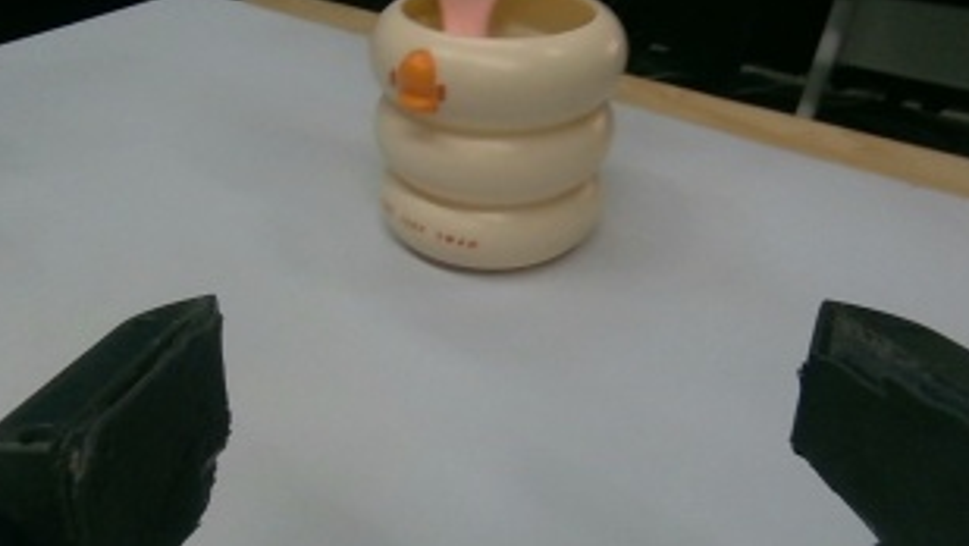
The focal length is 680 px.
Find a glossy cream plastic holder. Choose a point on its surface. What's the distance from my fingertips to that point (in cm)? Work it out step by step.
Where the fingertips would meet: at (495, 337), depth ≈ 11.2 cm
Glossy cream plastic holder: at (493, 111), depth ≈ 24.6 cm
Forward = object depth - fingertip depth = 24.6 - 11.2 = 13.4 cm
Right of the fingertips ≈ 1.0 cm
Down from the fingertips ≈ -7.4 cm
Straight-line distance = sqrt(forward^2 + right^2 + down^2) = sqrt(13.4^2 + 1.0^2 + (-7.4)^2) = 15.3 cm
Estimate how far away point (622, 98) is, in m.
0.478
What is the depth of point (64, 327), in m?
0.271
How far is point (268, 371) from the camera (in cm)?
25.1
